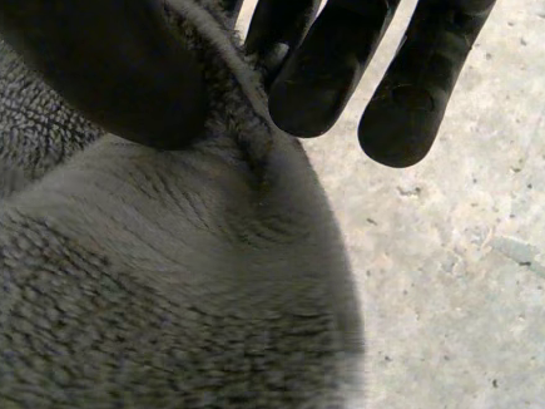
estimated depth of the spot at x=373, y=279: 21 in
range the spot at x=373, y=279 to the spot at x=436, y=152: 6 in
the spot at x=511, y=277 depth (from camera): 21 in
real distance the spot at x=493, y=143 to the spot at x=541, y=400: 10 in
which farther the spot at x=486, y=24 vs the spot at x=541, y=400: the spot at x=486, y=24
the spot at x=436, y=152 camera range: 22 in
the spot at x=493, y=143 depth value: 22 in
